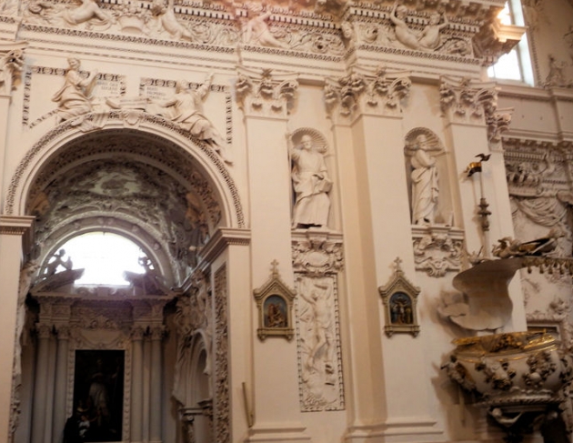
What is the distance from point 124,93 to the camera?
1368cm

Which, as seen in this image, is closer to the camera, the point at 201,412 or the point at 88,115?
the point at 88,115

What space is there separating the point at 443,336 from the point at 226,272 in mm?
3838

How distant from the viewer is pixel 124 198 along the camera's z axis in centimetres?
1829

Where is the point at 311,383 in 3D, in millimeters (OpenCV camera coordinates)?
(409, 2649, 13000)

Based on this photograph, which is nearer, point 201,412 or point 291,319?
point 291,319

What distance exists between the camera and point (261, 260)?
1326 cm

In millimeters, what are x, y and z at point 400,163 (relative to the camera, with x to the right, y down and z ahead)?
(2040, -1040, 14169)

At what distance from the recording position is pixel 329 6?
49.2ft

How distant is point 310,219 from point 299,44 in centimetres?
345

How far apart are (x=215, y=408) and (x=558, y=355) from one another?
18.5ft

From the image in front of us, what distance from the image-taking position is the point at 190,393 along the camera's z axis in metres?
17.7

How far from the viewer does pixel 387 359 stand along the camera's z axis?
1286 cm

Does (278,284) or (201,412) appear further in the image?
(201,412)

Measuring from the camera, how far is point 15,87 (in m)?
13.0

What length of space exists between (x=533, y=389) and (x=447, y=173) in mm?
4433

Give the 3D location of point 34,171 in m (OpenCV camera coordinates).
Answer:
(-4.05, -0.80, 12.75)

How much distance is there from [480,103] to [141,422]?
35.1 feet

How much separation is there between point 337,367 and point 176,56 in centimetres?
613

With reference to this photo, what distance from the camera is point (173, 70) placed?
46.1 ft

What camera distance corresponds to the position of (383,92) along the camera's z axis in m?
14.5
